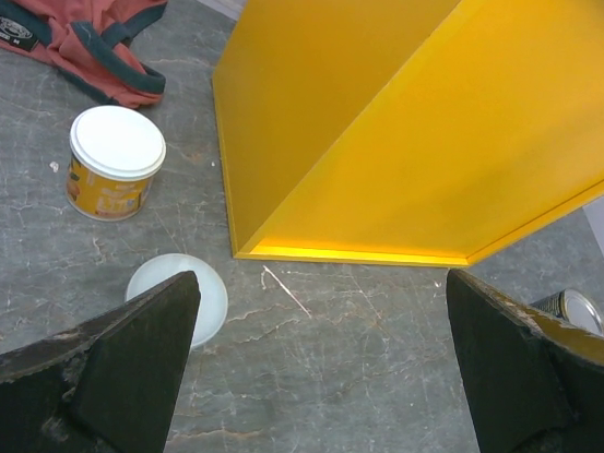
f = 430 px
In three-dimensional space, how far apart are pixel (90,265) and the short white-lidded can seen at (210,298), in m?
0.11
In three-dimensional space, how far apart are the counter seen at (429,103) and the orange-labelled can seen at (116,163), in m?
0.22
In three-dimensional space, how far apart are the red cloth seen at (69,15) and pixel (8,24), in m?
0.06
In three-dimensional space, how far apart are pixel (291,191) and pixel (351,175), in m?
0.05
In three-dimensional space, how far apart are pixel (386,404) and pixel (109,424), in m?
0.37
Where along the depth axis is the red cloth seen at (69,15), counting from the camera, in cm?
39
